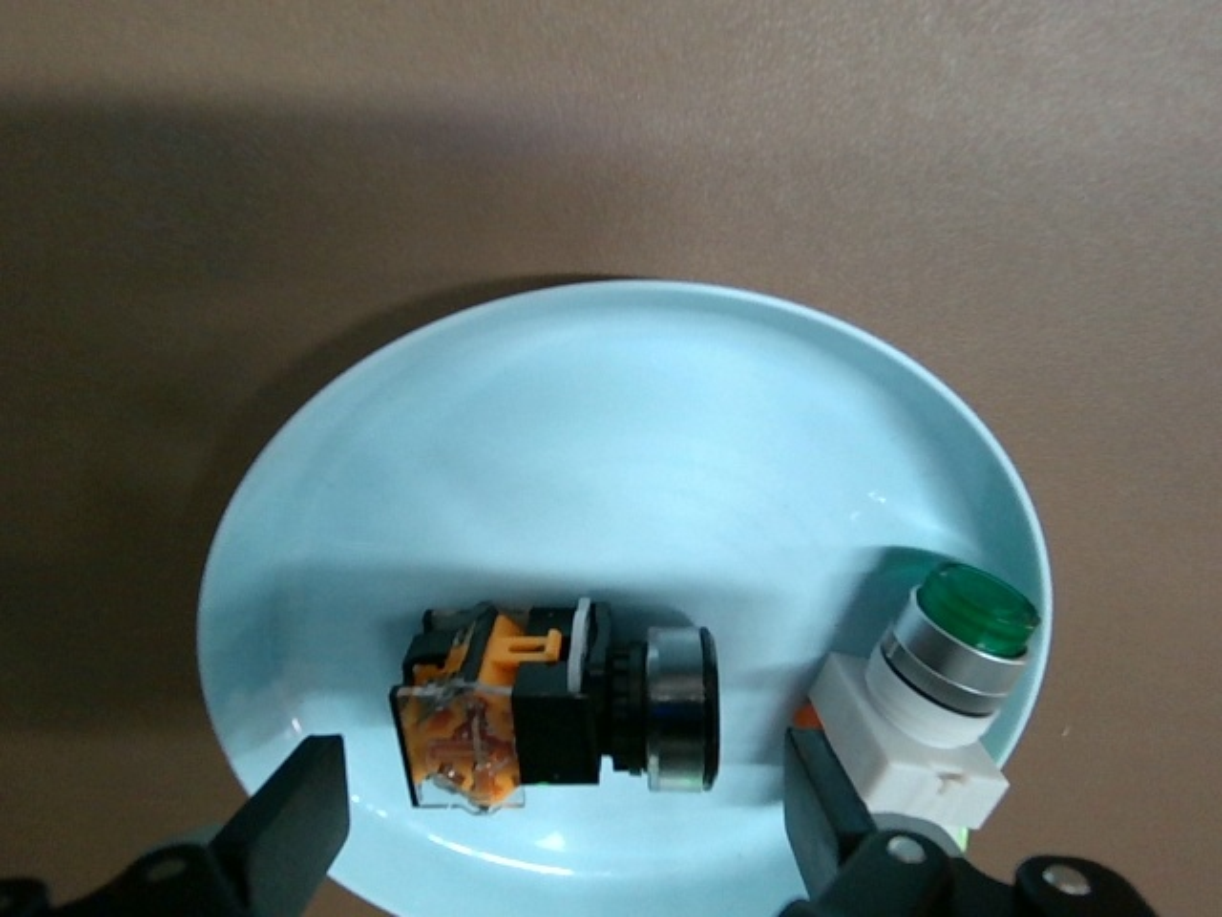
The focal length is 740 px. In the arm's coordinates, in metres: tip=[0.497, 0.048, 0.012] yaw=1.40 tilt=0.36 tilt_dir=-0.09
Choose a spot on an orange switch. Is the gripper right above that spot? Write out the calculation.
Orange switch: pixel (554, 707)
Going straight down, the gripper lands at: (571, 746)
Error right in the picture ≈ -0.001 m
Error up in the picture ≈ 0.020 m
Picture right, in the arm's axes = (cos(yaw), sin(yaw)) = (cos(1.40), sin(1.40)) = (0.170, 0.985)
Picture up, in the arm's axes = (-sin(yaw), cos(yaw)) = (-0.985, 0.170)
Move = error right * picture right + error up * picture up = -0.001 * (0.170, 0.985) + 0.020 * (-0.985, 0.170) = (-0.020, 0.002) m
Target = tip + move = (0.497, 0.048) + (-0.020, 0.002) = (0.477, 0.050) m
Distance to move = sqrt((-0.020)^2 + 0.002^2) = 0.02010 m
Lined up (within 0.02 m)? 0.02010 >= 0.02, so no
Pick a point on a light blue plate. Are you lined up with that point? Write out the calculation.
Light blue plate: pixel (631, 442)
Going straight down, the gripper lands at: (571, 746)
Error right in the picture ≈ 0.015 m
Error up in the picture ≈ 0.064 m
Picture right, in the arm's axes = (cos(yaw), sin(yaw)) = (cos(1.40), sin(1.40)) = (0.170, 0.985)
Picture up, in the arm's axes = (-sin(yaw), cos(yaw)) = (-0.985, 0.170)
Move = error right * picture right + error up * picture up = 0.015 * (0.170, 0.985) + 0.064 * (-0.985, 0.170) = (-0.060, 0.026) m
Target = tip + move = (0.497, 0.048) + (-0.060, 0.026) = (0.437, 0.074) m
Distance to move = sqrt((-0.060)^2 + 0.026^2) = 0.065 m
Lined up (within 0.02 m)? 0.065 >= 0.02, so no
